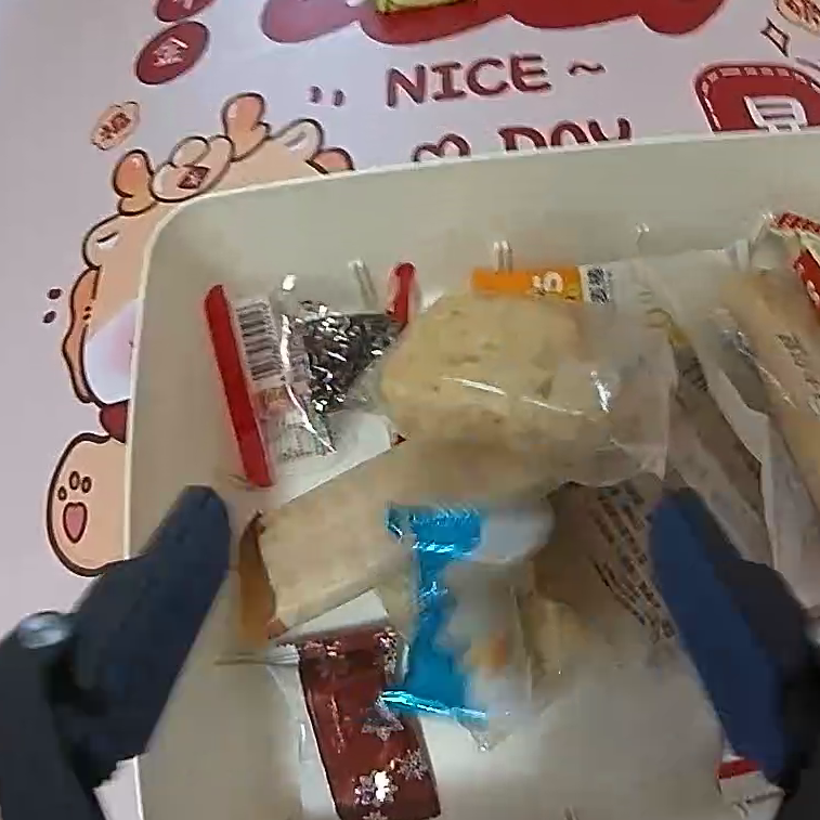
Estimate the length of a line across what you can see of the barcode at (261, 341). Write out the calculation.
Physical size ≈ 3.7 cm
Endpoints: (253, 299), (271, 386)
Apparent size = √((271 − 253)² + (386 − 299)²) = 89 px
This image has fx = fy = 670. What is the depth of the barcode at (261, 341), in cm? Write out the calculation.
Depth = focal length × physical size / apparent size = 670 × 3.7 / 89 = 27.9 cm
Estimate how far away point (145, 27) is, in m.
0.42
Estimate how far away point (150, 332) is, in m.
0.21
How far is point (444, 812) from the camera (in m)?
0.20
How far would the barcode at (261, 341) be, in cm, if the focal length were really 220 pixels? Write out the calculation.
Depth = focal length × physical size / apparent size = 220 × 3.7 / 89 = 9.1 cm
